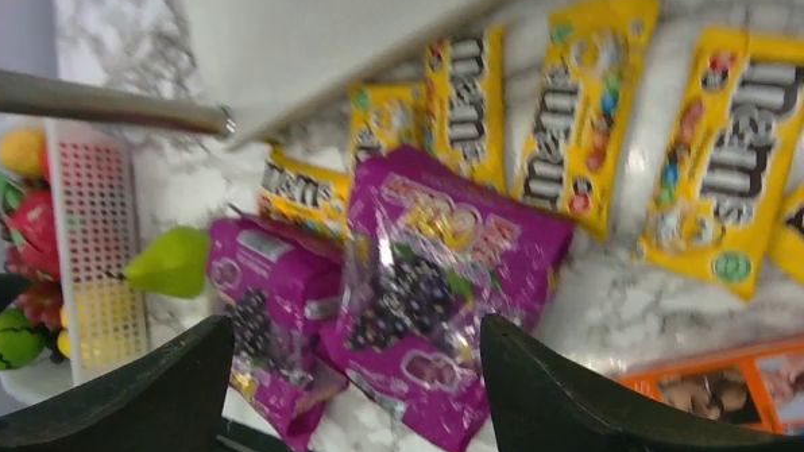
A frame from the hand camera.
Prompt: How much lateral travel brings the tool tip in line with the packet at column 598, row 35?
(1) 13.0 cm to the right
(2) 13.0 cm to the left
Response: (1) 13.0 cm to the right

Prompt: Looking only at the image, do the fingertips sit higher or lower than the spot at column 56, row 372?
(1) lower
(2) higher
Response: (2) higher

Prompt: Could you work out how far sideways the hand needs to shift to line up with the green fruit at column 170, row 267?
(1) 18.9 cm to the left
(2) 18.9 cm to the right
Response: (1) 18.9 cm to the left

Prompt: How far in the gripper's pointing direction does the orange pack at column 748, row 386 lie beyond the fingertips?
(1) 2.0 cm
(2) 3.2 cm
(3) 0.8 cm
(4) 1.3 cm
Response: (2) 3.2 cm

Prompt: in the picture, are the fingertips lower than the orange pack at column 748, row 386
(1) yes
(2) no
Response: (2) no

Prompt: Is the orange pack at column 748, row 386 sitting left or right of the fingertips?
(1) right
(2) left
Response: (1) right

